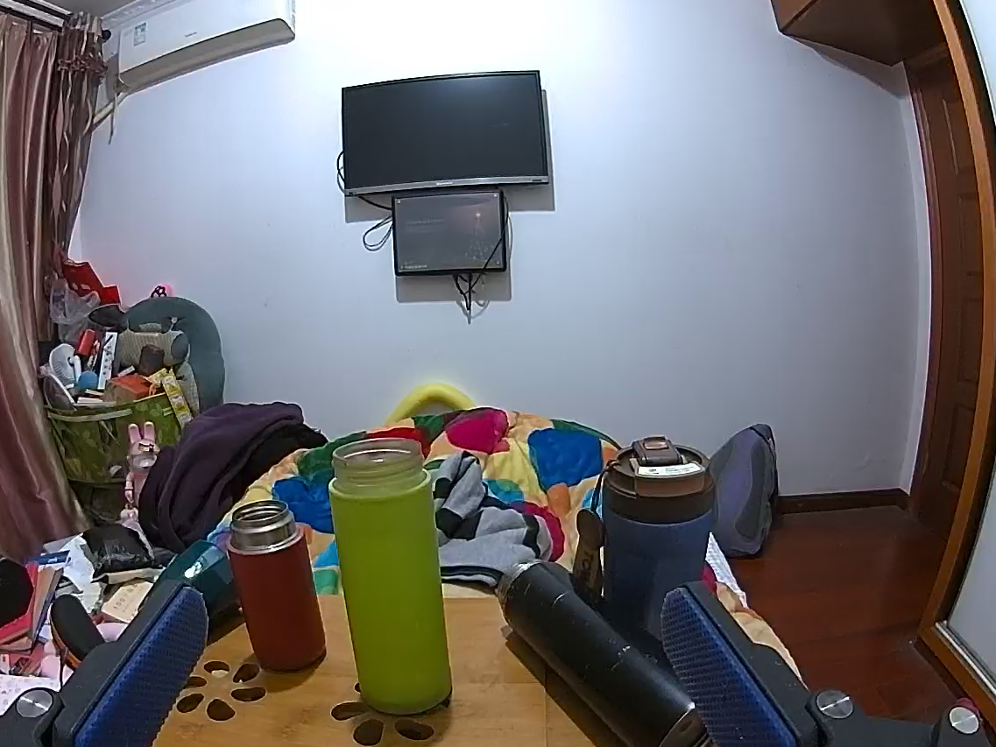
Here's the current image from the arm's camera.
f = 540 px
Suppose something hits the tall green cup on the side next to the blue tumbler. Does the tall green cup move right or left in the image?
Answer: left
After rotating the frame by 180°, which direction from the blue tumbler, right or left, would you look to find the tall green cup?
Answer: right
